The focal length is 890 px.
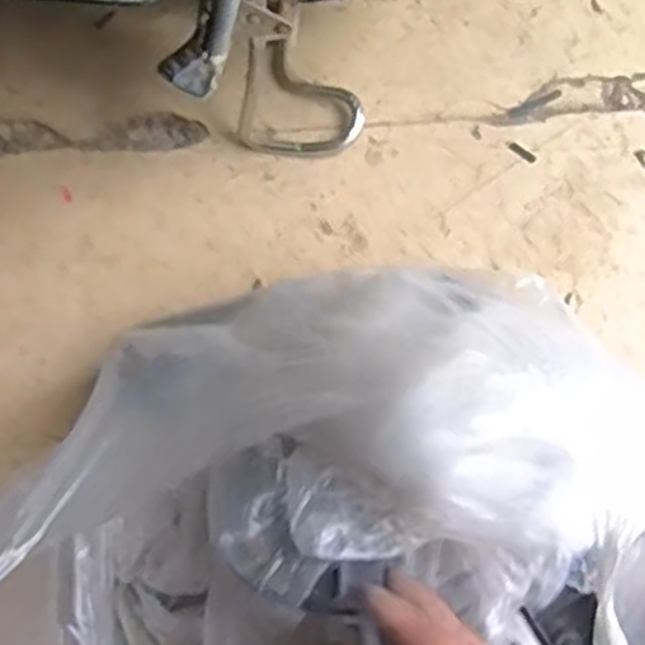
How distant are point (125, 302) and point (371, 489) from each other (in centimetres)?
30.7

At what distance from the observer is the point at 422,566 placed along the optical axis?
17.73 inches

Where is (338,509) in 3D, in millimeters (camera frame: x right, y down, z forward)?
(8, 87, 419)

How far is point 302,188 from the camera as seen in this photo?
2.193 ft

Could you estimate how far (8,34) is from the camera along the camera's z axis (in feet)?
2.413

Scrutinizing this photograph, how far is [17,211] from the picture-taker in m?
0.696

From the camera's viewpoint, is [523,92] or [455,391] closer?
[455,391]

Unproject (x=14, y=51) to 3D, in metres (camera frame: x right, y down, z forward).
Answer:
(-0.242, -0.216, 0.734)

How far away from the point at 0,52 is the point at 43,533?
1.564ft

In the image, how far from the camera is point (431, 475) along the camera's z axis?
371mm

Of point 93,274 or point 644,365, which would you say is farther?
point 93,274

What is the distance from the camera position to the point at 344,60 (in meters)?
0.690

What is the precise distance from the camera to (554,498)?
1.286 feet

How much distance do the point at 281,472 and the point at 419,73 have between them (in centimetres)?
37.2

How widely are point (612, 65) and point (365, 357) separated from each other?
14.88 inches

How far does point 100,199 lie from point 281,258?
15.2cm

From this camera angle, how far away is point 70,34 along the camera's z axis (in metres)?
0.726

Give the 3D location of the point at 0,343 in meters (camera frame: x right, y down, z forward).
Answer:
(-0.229, 0.014, 0.672)

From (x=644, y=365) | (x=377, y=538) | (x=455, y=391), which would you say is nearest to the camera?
(x=455, y=391)

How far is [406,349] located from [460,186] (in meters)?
0.281

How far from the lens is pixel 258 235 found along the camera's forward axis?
0.647 m

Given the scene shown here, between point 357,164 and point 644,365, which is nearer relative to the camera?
point 644,365

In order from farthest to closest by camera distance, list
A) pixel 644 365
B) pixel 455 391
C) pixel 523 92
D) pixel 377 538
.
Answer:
pixel 523 92 > pixel 644 365 > pixel 377 538 > pixel 455 391
